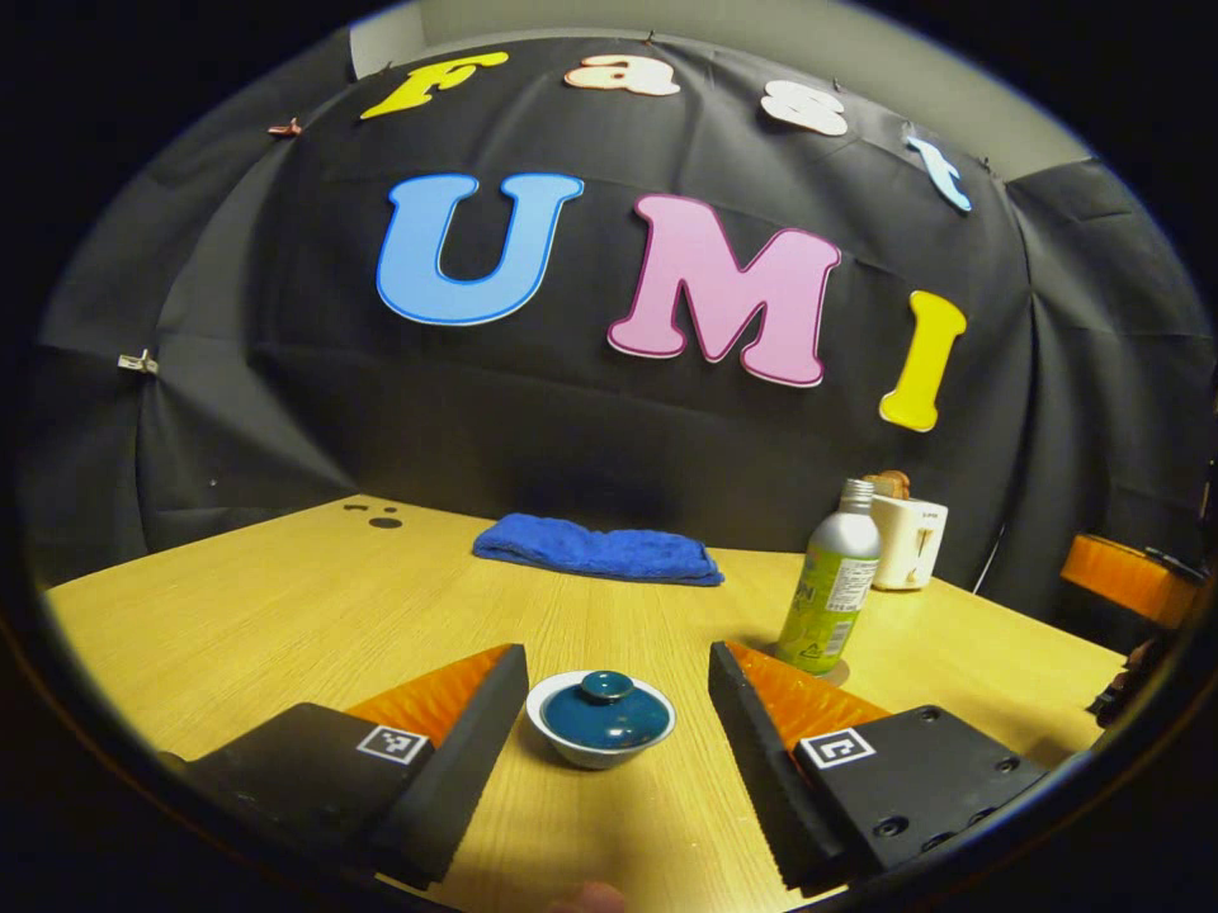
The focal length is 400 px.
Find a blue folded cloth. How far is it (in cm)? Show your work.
Location: (600, 550)
Edge pixels: (479, 536), (717, 566)
Size in the image = √((717 − 479)² + (566 − 536)²) = 240 px
Actual size ≈ 31.3 cm
Depth = focal length × actual size / size in the image = 400 × 31.3 / 240 = 52.2 cm
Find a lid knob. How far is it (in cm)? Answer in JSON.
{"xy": [608, 687], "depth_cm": 15.8}
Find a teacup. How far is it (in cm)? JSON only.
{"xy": [600, 739], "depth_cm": 13.5}
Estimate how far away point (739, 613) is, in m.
0.398
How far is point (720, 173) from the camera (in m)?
0.534
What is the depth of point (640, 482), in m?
0.629
